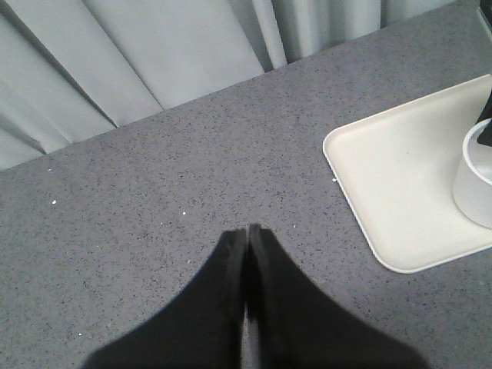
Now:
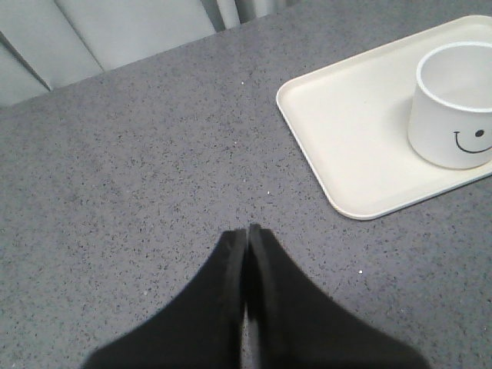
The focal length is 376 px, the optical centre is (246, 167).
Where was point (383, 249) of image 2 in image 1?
[423, 302]
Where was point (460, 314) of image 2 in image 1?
out of view
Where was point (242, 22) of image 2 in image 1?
[289, 62]
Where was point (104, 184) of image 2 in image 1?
[170, 222]
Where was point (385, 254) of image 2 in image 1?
[424, 306]
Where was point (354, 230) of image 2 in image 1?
[396, 282]
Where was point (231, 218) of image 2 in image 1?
hidden
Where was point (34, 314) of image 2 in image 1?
hidden
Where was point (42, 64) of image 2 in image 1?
[112, 107]
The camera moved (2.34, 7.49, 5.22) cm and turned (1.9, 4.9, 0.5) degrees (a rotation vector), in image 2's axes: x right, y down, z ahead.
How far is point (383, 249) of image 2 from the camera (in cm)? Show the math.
In image 1: (423, 302)
Lens distortion: small
Corrected for the turn = (423, 302) rotated by (-1.9, -4.9, -0.5) degrees = (388, 310)
Parallax in y = 310 - 249 = 61 px
Pixels from centre = 310 - 167 = 143 px
Depth = (focal length * move down - pixels from centre * move ahead) / parallax = (376 * 7.49 - 143 * 5.22) / 61 = (2816.24 - 746.46) / 61 = 2069.78 / 61 = 33.9 cm
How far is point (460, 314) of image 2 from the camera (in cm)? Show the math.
In image 1: out of view, so can't triangulate
Estimated depth: about 30.4 cm
